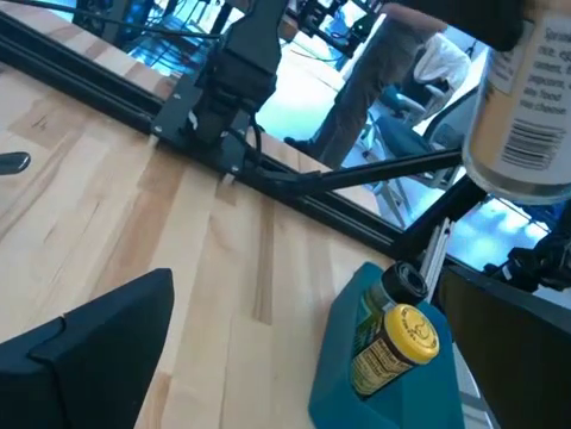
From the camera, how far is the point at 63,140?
0.402 metres

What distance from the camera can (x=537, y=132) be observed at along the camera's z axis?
5.94 inches

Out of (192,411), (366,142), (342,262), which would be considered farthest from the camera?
(366,142)

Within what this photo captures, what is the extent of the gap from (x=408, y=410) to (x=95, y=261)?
13.20 inches

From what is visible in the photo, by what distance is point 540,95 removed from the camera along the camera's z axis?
0.143m

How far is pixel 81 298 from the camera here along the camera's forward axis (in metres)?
0.295

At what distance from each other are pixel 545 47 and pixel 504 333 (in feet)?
0.350

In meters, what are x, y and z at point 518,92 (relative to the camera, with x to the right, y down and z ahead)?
(0.089, -0.047, 0.148)

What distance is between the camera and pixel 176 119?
50.5 centimetres

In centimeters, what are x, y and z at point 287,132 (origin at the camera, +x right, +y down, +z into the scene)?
(1.0, -56.2, 266.5)

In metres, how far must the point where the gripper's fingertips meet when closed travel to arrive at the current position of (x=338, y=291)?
0.393

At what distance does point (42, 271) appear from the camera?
11.50 inches

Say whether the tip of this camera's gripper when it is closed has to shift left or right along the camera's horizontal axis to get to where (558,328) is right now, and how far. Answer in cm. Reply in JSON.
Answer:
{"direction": "right", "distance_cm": 4.2}

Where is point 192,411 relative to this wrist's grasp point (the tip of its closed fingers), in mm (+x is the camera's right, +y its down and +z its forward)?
(-78, 127, 173)

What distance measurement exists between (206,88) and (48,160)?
190 millimetres

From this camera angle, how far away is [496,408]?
87 mm

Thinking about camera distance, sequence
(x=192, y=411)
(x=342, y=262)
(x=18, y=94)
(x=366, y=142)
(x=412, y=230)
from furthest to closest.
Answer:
1. (x=366, y=142)
2. (x=412, y=230)
3. (x=342, y=262)
4. (x=18, y=94)
5. (x=192, y=411)

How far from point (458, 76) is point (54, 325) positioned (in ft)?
11.682

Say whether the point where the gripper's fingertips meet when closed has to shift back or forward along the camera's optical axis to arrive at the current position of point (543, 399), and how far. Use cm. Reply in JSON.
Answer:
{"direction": "back", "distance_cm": 3.7}

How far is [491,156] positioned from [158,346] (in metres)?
0.157

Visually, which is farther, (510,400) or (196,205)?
(196,205)

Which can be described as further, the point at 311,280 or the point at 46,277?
the point at 311,280

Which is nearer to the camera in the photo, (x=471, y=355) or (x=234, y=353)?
(x=471, y=355)

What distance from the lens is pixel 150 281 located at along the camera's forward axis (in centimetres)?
9.2

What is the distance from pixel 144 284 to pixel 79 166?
35.2 centimetres

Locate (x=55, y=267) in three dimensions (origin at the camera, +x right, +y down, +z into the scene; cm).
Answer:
(-18.3, 4.2, 30.1)

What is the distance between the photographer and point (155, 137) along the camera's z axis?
488mm
